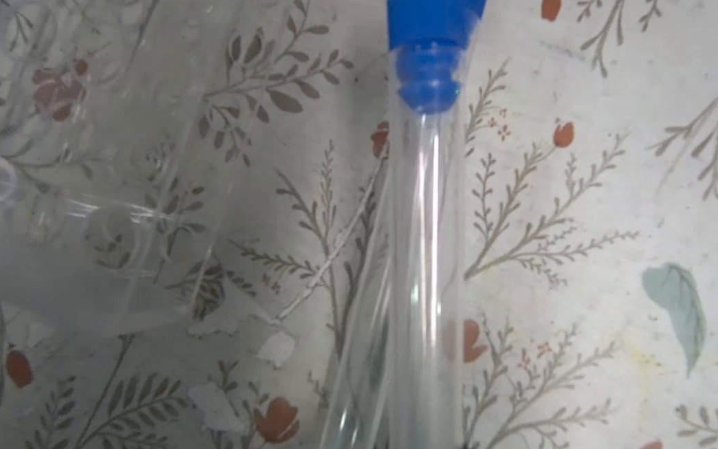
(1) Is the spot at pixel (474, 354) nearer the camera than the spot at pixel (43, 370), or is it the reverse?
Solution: The spot at pixel (474, 354), by the look of it.
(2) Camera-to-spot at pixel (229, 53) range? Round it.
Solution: 6 inches or so.
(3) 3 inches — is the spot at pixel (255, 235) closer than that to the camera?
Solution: no
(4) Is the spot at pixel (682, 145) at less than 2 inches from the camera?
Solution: no
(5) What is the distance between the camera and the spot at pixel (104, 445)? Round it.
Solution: 6 inches or so.
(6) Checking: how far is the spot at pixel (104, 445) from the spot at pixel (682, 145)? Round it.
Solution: My estimate is 7 inches.
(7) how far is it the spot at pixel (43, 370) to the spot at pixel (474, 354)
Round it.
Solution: Looks like 5 inches.
